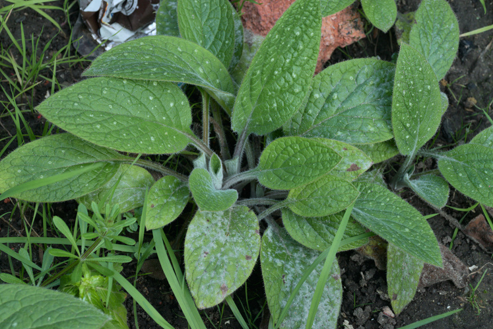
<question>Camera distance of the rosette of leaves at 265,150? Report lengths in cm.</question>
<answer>Approximately 37.0 centimetres.</answer>
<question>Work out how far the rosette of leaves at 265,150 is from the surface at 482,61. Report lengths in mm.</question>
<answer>Straight line: 187 millimetres.</answer>
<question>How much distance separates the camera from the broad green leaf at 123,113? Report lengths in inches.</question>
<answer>It's roughly 14.1 inches from the lens.</answer>
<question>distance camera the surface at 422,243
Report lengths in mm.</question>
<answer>357 millimetres.</answer>
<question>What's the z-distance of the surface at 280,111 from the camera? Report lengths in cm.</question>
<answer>The depth is 36.4 centimetres.</answer>
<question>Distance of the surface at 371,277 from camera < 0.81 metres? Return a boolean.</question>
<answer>True</answer>
